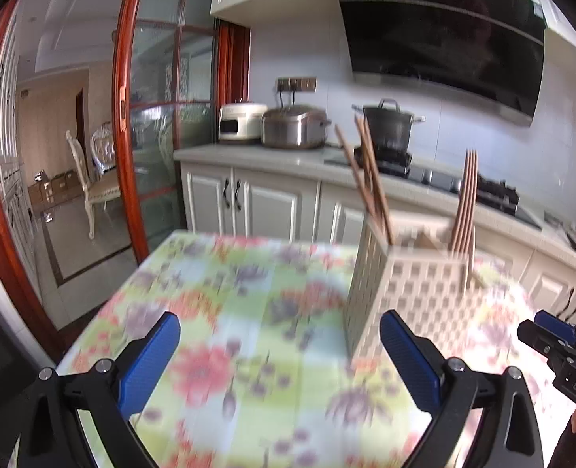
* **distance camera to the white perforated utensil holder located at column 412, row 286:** 7.2 inches
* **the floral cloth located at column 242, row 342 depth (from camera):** 10.3 inches
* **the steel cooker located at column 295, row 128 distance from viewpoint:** 38.3 inches
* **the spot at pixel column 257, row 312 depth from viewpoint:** 12.1 inches
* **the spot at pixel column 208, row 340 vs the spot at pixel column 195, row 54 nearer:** the spot at pixel column 208, row 340
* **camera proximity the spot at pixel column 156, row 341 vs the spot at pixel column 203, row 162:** the spot at pixel column 156, row 341
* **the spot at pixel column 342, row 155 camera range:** 38.5 inches
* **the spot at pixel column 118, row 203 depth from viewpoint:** 100.4 inches
